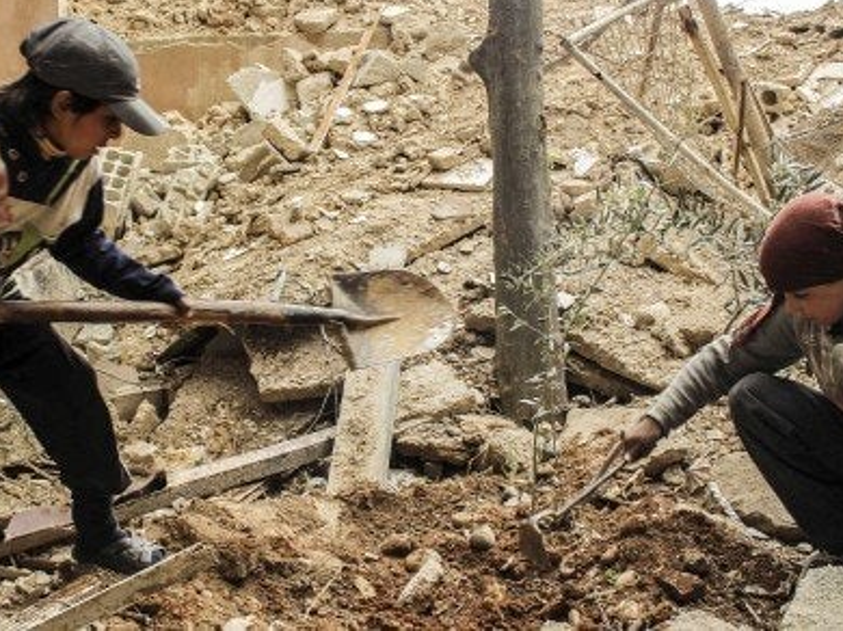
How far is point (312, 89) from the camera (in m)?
8.67
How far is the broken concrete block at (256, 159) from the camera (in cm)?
772.7
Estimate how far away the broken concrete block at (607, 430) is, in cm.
445.3
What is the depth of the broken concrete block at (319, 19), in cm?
953.9
